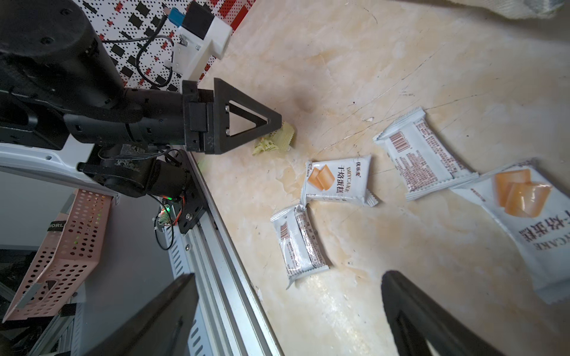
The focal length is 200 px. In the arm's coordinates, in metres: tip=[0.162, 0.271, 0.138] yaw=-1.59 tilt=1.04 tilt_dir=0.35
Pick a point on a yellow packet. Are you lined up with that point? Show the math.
Yellow packet: pixel (274, 141)
Where the gripper would land, going straight down: (359, 286)
Gap right in the picture ~ -0.086 m
Gap up in the picture ~ 0.175 m
Picture right, in the arm's axes = (cos(yaw), sin(yaw)) = (cos(-1.59), sin(-1.59)) = (-0.019, -1.000)
Picture up, in the arm's axes = (-sin(yaw), cos(yaw)) = (1.000, -0.019)
Move = gap right * picture right + gap up * picture up = -0.086 * (-0.019, -1.000) + 0.175 * (1.000, -0.019) = (0.177, 0.083) m
Target = tip + move = (0.162, 0.271) + (0.177, 0.083) = (0.339, 0.354) m
Length of the move = sqrt(0.177**2 + 0.083**2) = 0.195 m
Lined up (within 0.02 m)? 0.195 >= 0.02, so no
